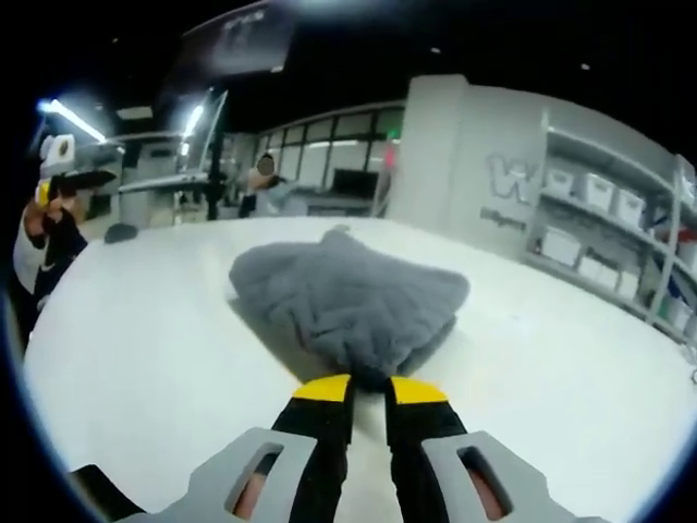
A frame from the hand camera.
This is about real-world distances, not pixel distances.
The spot at (516, 330) lies at a distance from the spot at (318, 149) of about 16 ft.
The spot at (326, 198) has a depth from the camera of 8 ft.
The z-distance from the camera to the spot at (514, 224) is 7 ft.
In this image, the depth of the spot at (318, 149) is roughly 14 ft.
The Euclidean distance from the spot at (515, 155) to the spot at (211, 134) measures 10 ft.
The range from the camera to the spot at (515, 155) is 7 ft.
In terms of distance to the camera, between the spot at (516, 330) and the spot at (211, 134) the larger belongs to the spot at (211, 134).
